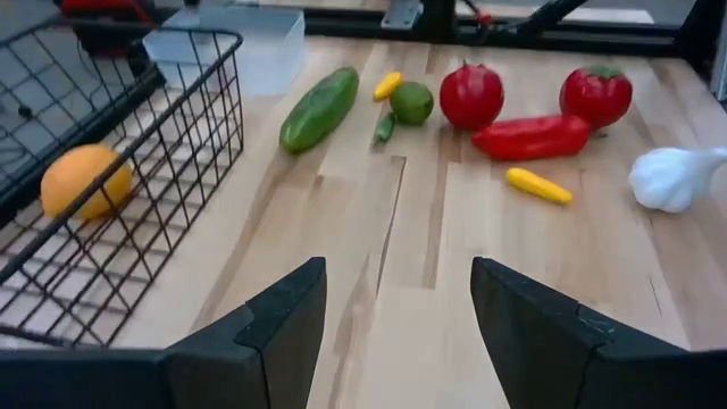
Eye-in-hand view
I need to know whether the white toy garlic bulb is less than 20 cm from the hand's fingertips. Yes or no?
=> No
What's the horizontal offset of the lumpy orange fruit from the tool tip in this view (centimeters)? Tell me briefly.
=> I'd say 26.9 cm left.
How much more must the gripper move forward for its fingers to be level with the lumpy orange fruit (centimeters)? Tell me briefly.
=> 21.0 cm along the approach axis.
